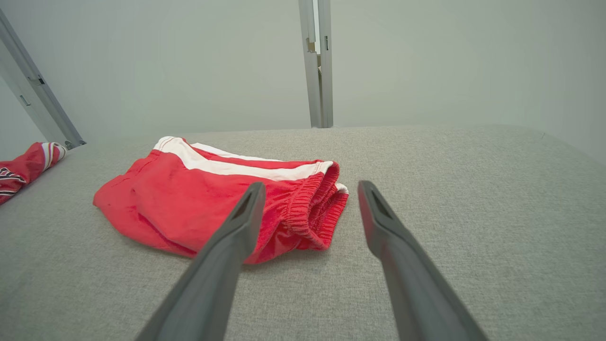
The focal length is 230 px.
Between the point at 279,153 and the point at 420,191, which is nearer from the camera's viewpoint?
the point at 420,191

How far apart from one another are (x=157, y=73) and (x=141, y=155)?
46.1 cm

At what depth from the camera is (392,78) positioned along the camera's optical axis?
2.159 feet

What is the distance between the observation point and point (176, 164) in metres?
0.336

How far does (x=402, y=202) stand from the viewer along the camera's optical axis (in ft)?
0.854

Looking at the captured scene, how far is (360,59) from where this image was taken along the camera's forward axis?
64.6cm

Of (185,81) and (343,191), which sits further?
(185,81)

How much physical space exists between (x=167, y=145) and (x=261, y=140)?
0.508 ft

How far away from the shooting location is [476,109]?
0.664 m

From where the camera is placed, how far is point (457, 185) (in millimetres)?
276

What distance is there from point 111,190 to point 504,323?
42.1 cm

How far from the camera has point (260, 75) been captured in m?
0.706

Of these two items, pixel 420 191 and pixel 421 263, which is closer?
pixel 421 263

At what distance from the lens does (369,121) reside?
2.431ft

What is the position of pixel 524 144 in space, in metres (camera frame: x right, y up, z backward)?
(0.340, 0.038, -0.348)

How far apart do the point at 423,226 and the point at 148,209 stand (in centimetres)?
28.4

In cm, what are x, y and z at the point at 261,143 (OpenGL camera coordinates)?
(-7.6, 4.7, -42.4)

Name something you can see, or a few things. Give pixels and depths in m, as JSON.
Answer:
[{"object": "garment", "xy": [190, 203], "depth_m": 0.258}]
